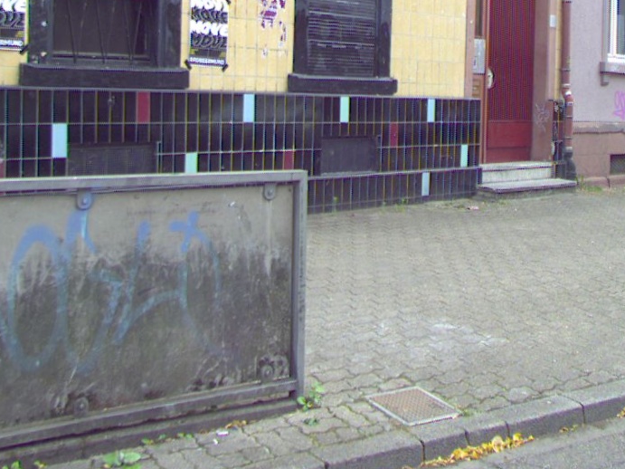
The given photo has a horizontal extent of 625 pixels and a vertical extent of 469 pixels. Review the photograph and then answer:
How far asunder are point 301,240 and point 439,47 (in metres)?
3.72

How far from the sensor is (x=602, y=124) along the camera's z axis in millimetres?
12511

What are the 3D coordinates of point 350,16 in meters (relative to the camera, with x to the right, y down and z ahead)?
(0.39, -2.14, 8.98)

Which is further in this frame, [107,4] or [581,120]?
[581,120]

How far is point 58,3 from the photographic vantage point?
275 inches

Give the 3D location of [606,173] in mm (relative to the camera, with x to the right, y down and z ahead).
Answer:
(4149, -837, 12697)

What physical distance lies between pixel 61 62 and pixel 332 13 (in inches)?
118

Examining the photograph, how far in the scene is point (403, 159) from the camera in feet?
31.5

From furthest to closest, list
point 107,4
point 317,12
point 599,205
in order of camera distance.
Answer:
1. point 599,205
2. point 317,12
3. point 107,4

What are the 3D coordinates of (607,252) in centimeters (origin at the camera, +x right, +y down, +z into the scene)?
(254, 13, 784)

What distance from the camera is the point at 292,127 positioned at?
8.45 metres

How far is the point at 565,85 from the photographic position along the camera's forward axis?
1178 centimetres

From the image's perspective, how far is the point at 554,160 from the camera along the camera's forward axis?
11606 millimetres

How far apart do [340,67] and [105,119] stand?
2798mm

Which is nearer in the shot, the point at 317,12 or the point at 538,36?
the point at 317,12

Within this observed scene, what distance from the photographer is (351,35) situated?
8989 millimetres

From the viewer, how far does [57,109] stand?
22.2 ft

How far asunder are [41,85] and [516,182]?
5.94m

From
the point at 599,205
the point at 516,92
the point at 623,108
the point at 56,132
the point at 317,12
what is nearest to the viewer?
the point at 56,132

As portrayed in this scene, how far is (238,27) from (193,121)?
99 cm

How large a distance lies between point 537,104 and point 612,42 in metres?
2.12

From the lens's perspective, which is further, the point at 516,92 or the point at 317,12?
the point at 516,92

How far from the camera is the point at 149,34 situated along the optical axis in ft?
24.8
